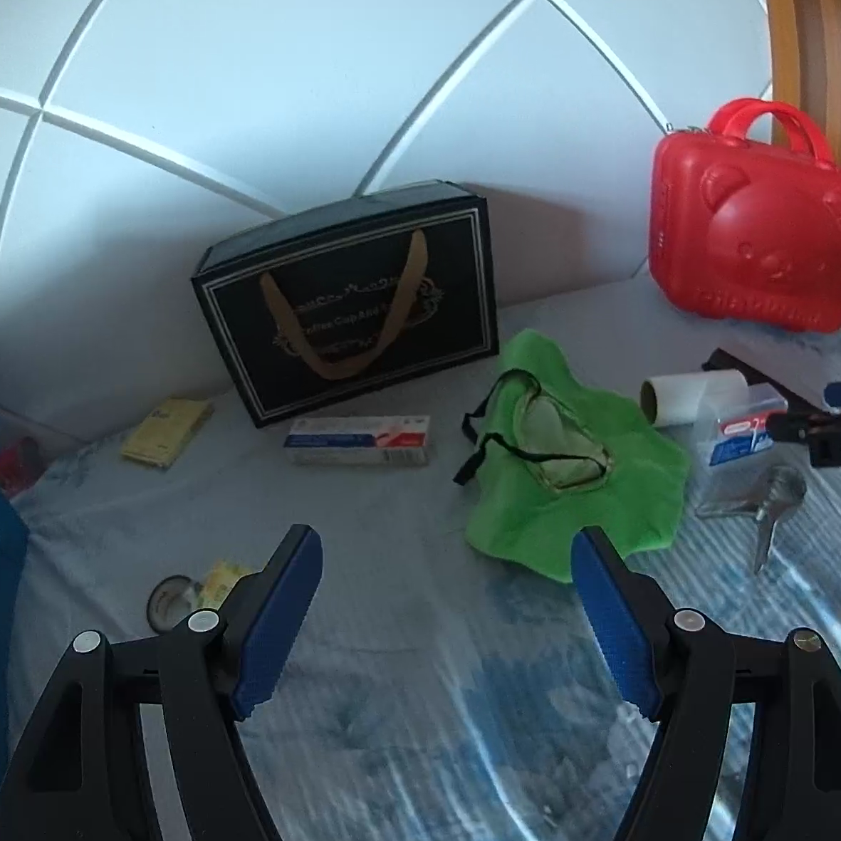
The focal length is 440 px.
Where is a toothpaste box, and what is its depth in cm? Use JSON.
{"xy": [315, 441], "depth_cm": 38.1}
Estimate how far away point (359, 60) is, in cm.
35.0
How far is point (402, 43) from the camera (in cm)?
34.9
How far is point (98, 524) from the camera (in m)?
0.35
